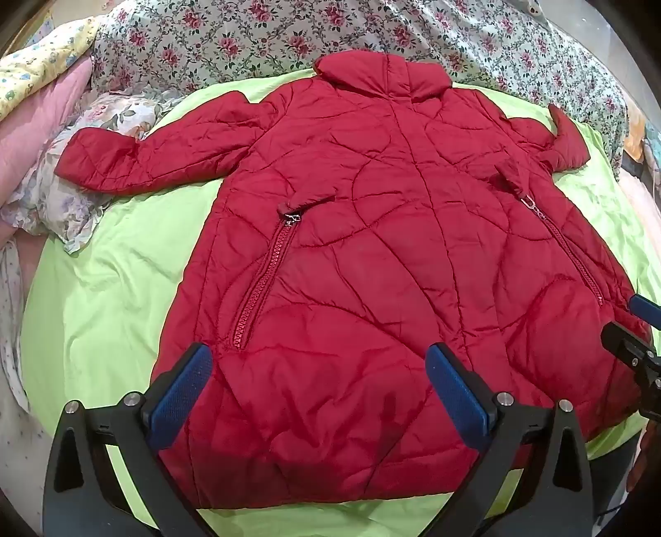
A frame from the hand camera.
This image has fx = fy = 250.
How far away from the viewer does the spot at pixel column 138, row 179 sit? Around 31.1 centimetres.
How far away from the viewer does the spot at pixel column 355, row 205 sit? Around 24.1 centimetres.
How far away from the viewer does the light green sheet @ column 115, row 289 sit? Around 24.9 centimetres.
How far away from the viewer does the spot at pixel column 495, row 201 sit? Around 24.6 centimetres.
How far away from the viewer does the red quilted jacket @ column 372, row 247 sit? Around 21.5 centimetres.
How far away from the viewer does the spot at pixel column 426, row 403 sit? Around 14.9 centimetres.
